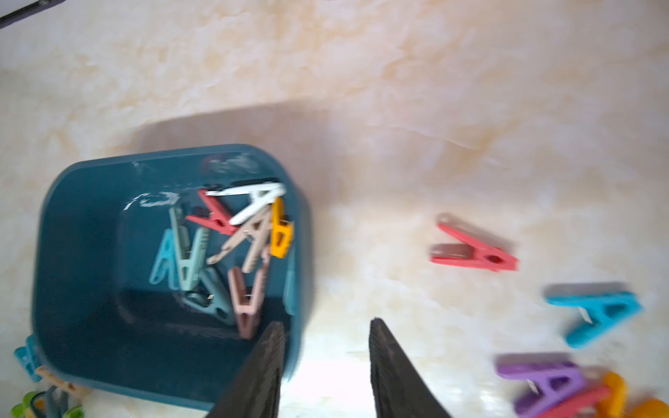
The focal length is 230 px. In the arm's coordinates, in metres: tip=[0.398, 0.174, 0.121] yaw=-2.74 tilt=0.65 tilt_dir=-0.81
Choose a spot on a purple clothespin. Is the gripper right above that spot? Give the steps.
Purple clothespin: at (558, 379)
Where the gripper would land: (361, 286)
Error right in the picture ≈ 0.134 m
Error up in the picture ≈ -0.052 m
Picture right, in the arm's axes = (cos(yaw), sin(yaw)) = (cos(-2.74), sin(-2.74)) = (-0.920, -0.391)
Picture up, in the arm's axes = (-sin(yaw), cos(yaw)) = (0.391, -0.920)
Move = error right · picture right + error up · picture up = 0.134 · (-0.920, -0.391) + (-0.052) · (0.391, -0.920) = (-0.144, -0.005) m
New position = tip + move = (0.398, 0.174) + (-0.144, -0.005) = (0.254, 0.169) m
Distance to move = √((-0.144)² + (-0.005)²) = 0.144 m
Lined up (within 0.02 m)? 0.144 ≥ 0.02, so no
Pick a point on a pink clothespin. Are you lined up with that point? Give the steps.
Pink clothespin: at (247, 303)
Where the gripper would land: (361, 286)
Error right in the picture ≈ -0.101 m
Error up in the picture ≈ -0.017 m
Picture right, in the arm's axes = (cos(yaw), sin(yaw)) = (cos(-2.74), sin(-2.74)) = (-0.920, -0.391)
Picture up, in the arm's axes = (-sin(yaw), cos(yaw)) = (0.391, -0.920)
Move = error right · picture right + error up · picture up = -0.101 · (-0.920, -0.391) + (-0.017) · (0.391, -0.920) = (0.086, 0.055) m
New position = tip + move = (0.398, 0.174) + (0.086, 0.055) = (0.484, 0.229) m
Distance to move = √(0.086² + 0.055²) = 0.102 m
Lined up (within 0.02 m)? 0.102 ≥ 0.02, so no
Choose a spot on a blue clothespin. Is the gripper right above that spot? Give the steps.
Blue clothespin: at (163, 269)
Where the gripper would land: (361, 286)
Error right in the picture ≈ -0.202 m
Error up in the picture ≈ 0.007 m
Picture right, in the arm's axes = (cos(yaw), sin(yaw)) = (cos(-2.74), sin(-2.74)) = (-0.920, -0.391)
Picture up, in the arm's axes = (-sin(yaw), cos(yaw)) = (0.391, -0.920)
Move = error right · picture right + error up · picture up = -0.202 · (-0.920, -0.391) + 0.007 · (0.391, -0.920) = (0.189, 0.073) m
New position = tip + move = (0.398, 0.174) + (0.189, 0.073) = (0.587, 0.247) m
Distance to move = √(0.189² + 0.073²) = 0.203 m
Lined up (within 0.02 m)? 0.203 ≥ 0.02, so no
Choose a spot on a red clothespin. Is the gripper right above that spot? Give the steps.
Red clothespin: at (217, 222)
Where the gripper would land: (361, 286)
Error right in the picture ≈ -0.135 m
Error up in the picture ≈ 0.051 m
Picture right, in the arm's axes = (cos(yaw), sin(yaw)) = (cos(-2.74), sin(-2.74)) = (-0.920, -0.391)
Picture up, in the arm's axes = (-sin(yaw), cos(yaw)) = (0.391, -0.920)
Move = error right · picture right + error up · picture up = -0.135 · (-0.920, -0.391) + 0.051 · (0.391, -0.920) = (0.144, 0.006) m
New position = tip + move = (0.398, 0.174) + (0.144, 0.006) = (0.542, 0.180) m
Distance to move = √(0.144² + 0.006²) = 0.144 m
Lined up (within 0.02 m)? 0.144 ≥ 0.02, so no
